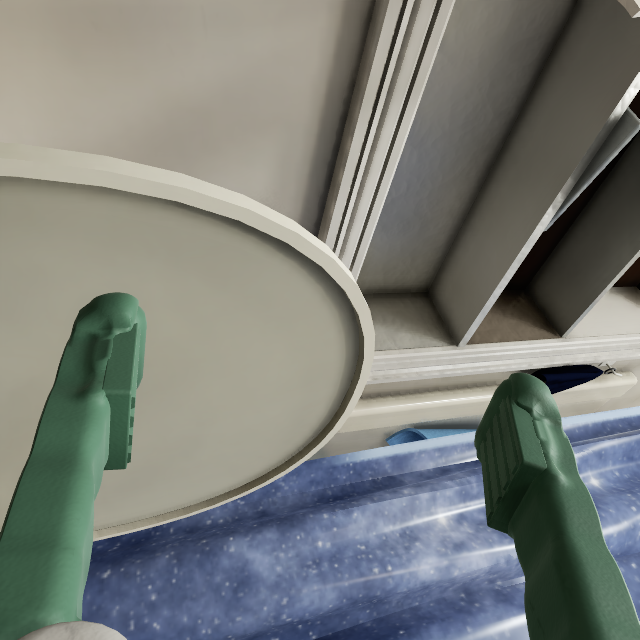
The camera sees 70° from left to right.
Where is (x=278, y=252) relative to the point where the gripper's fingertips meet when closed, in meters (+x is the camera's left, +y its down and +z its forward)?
(0.020, -0.048, 0.078)

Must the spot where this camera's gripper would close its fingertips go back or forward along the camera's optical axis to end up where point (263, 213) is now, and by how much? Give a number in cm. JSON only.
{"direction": "forward", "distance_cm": 5.5}

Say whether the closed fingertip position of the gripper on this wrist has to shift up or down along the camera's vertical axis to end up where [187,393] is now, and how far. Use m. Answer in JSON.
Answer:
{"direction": "down", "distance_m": 0.029}

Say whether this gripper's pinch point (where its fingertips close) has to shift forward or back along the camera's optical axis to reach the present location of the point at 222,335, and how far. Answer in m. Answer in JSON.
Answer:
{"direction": "forward", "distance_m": 0.111}

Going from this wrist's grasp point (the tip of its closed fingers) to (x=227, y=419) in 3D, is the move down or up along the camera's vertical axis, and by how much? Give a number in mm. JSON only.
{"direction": "down", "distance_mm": 52}

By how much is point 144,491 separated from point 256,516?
0.439 metres

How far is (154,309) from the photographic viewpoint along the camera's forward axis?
0.714 feet

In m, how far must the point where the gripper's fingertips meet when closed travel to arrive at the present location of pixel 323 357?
0.155

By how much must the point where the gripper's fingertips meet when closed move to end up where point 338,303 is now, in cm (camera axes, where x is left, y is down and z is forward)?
(-1.0, -2.6, 11.9)

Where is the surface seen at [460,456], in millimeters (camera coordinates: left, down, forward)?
(-277, 269, 893)

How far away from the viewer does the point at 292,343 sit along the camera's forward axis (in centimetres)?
26.9

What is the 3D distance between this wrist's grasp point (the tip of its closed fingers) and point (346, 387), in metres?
0.196

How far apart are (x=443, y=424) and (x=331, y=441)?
0.848ft

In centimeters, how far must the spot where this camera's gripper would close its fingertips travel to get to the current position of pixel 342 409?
21.6

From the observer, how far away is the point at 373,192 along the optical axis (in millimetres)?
500

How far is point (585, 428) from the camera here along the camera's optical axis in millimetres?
985

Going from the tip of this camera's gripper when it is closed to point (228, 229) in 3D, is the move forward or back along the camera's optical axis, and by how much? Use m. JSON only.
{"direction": "forward", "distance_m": 0.060}

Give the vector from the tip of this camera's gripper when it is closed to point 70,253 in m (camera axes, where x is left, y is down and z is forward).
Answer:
(0.101, -0.043, 0.047)

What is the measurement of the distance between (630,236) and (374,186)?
0.508m

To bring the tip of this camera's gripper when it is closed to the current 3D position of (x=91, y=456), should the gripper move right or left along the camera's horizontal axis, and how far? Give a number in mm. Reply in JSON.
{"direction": "left", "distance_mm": 41}
